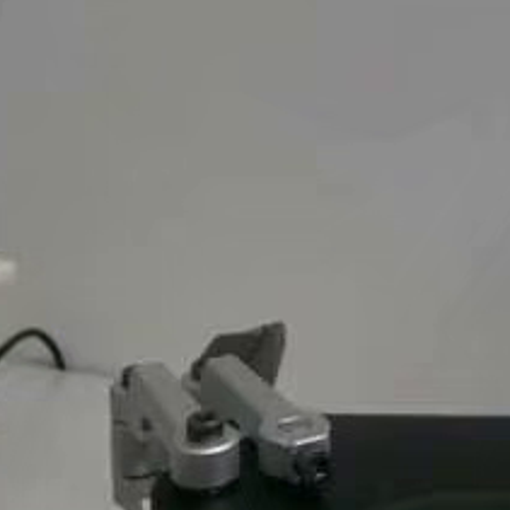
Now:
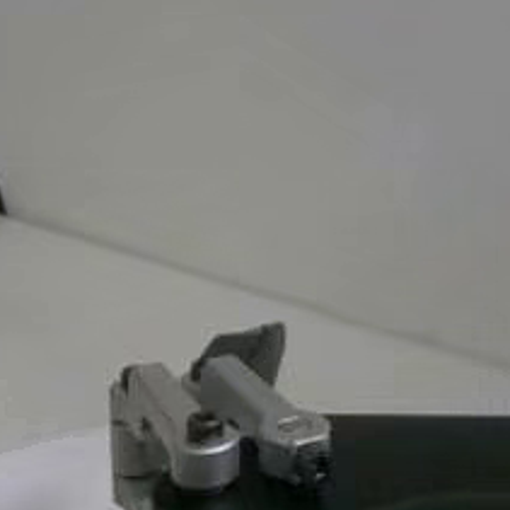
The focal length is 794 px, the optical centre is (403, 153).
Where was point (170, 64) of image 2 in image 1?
[203, 205]
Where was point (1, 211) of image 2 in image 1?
[60, 367]
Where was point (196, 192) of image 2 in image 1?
[244, 323]
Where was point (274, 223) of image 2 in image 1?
[322, 344]
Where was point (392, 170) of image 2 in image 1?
[429, 280]
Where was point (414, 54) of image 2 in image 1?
[435, 168]
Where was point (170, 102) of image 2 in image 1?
[208, 241]
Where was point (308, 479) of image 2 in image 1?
on the gripper
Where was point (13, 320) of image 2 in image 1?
[91, 486]
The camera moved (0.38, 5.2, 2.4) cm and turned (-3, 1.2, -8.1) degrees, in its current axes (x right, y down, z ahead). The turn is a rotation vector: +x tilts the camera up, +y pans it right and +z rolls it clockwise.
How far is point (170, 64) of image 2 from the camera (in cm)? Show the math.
Same point in image 1: (203, 205)
Lens distortion: small
Corrected for the turn = (203, 205) rotated by (3, -1.2, 8.1) degrees = (183, 134)
Shift in y = 134 - 64 = 70 px
Pixels from centre = 134 - 153 = -19 px
Depth = (focal length * move down - pixels from centre * move ahead) / shift = (794 * 5.2 - (-19) * 2.4) / 70 = (4128.8 - (-45.6)) / 70 = 4174.4 / 70 = 59.6 cm
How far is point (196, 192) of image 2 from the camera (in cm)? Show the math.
Same point in image 1: (244, 323)
Lens distortion: small
Corrected for the turn = (244, 323) rotated by (3, -1.2, 8.1) degrees = (209, 256)
Shift in y = 256 - 192 = 64 px
Pixels from centre = 256 - 153 = 103 px
Depth = (focal length * move down - pixels from centre * move ahead) / shift = (794 * 5.2 - 103 * 2.4) / 64 = (4128.8 - 247.2) / 64 = 3881.6 / 64 = 60.6 cm
